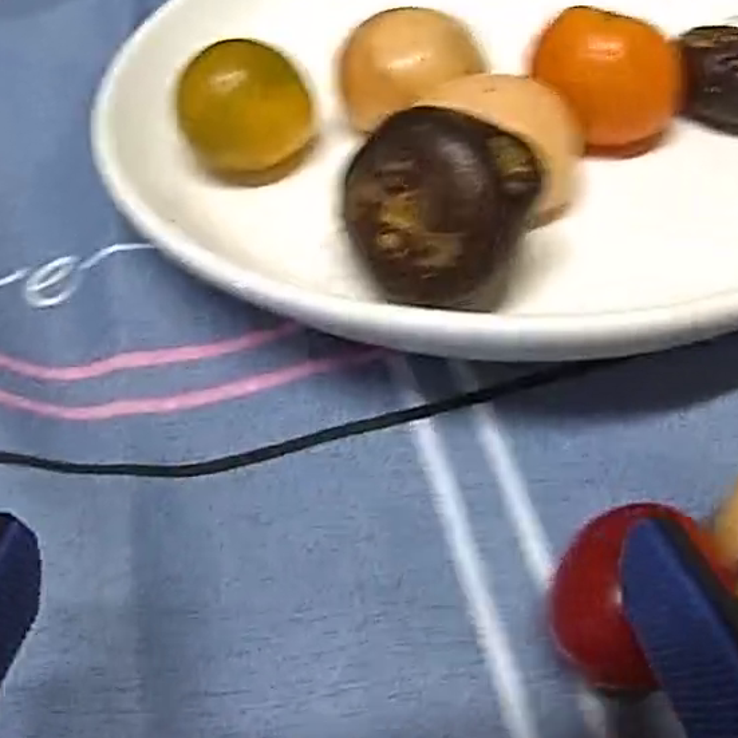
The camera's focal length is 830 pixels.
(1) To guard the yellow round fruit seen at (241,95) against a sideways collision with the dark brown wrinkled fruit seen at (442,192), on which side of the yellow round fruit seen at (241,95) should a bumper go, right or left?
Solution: right
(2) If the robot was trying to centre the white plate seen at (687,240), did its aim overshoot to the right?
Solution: no
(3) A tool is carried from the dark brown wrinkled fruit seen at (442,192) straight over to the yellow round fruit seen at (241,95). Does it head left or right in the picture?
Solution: left
